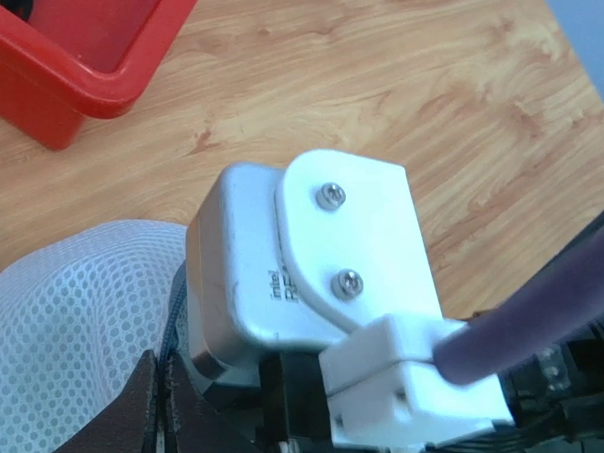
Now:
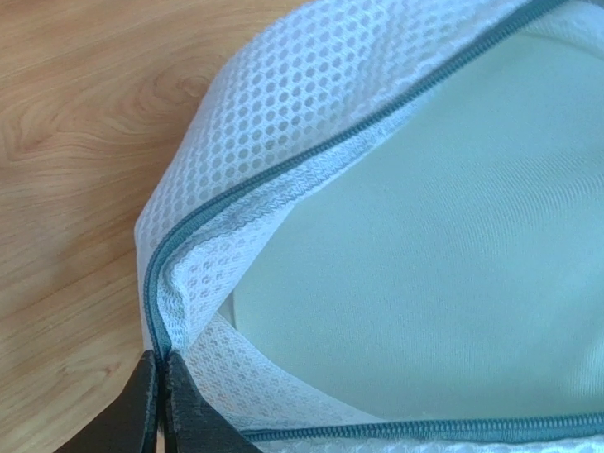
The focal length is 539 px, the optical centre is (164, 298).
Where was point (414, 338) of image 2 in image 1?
hidden
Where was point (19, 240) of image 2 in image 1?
hidden
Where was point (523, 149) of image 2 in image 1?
hidden
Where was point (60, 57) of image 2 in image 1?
[59, 209]
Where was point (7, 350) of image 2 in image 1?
hidden
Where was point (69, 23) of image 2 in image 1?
[67, 183]
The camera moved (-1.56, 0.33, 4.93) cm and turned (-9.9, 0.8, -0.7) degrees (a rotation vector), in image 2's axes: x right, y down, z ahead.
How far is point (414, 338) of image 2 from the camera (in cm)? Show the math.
Same point in image 1: hidden, so can't triangulate
Estimated depth ≈ 16.1 cm
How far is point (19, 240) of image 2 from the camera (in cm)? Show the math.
Same point in image 1: hidden, so can't triangulate
Estimated depth ≈ 20.2 cm
